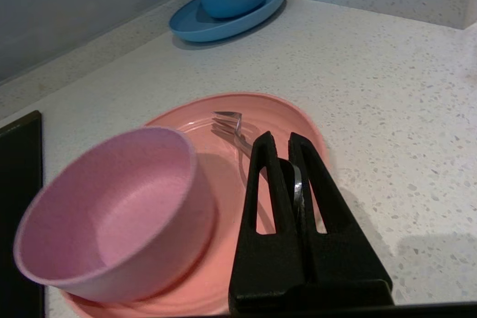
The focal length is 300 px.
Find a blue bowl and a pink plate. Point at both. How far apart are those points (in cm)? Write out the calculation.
Blue bowl: at (227, 2), depth ~ 46.8 cm
Pink plate: at (225, 169), depth ~ 24.8 cm
Difference across the image ~ 25.5 cm
Depth difference = 46.8 - 24.8 = 22.0 cm
Straight-line distance = sqrt(difference across the image**2 + depth difference**2) = sqrt(25.5**2 + 22.0**2) = 33.7 cm
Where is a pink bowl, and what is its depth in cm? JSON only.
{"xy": [117, 223], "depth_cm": 23.7}
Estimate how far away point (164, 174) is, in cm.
25.4
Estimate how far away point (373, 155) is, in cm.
24.0
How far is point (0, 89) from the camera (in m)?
0.480
